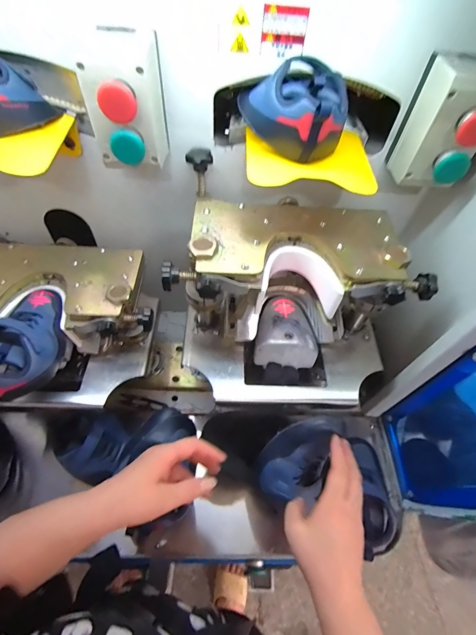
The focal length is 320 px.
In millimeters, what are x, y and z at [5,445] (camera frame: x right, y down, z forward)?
(-406, 223, 550)

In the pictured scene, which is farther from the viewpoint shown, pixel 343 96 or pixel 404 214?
pixel 404 214

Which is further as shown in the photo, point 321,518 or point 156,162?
point 156,162

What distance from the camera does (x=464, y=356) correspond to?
0.414 meters

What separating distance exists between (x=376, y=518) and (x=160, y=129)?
2.067ft

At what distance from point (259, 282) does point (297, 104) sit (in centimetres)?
19.2

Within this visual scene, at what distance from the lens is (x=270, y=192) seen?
501 mm

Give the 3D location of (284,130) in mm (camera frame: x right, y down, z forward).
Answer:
(51, -205, 346)

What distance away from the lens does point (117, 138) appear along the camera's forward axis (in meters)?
0.344

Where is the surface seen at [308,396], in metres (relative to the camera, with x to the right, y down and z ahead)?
(0.103, 0.116, 0.462)

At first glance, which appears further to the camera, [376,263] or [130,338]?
[130,338]

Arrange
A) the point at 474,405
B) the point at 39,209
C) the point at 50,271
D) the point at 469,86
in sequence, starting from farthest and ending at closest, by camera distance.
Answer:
1. the point at 39,209
2. the point at 50,271
3. the point at 474,405
4. the point at 469,86

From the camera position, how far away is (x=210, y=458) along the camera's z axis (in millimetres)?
393

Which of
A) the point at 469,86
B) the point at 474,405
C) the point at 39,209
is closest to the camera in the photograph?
the point at 469,86

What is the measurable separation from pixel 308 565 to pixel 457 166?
1.569 feet

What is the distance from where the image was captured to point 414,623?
1053mm

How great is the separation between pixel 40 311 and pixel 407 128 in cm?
55.9

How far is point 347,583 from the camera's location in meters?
0.313

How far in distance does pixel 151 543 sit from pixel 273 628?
877 mm

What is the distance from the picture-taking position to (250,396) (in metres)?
0.462

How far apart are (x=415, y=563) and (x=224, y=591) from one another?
68.8 cm

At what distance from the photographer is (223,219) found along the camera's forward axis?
43.7 centimetres

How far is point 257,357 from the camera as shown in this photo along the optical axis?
0.488 m
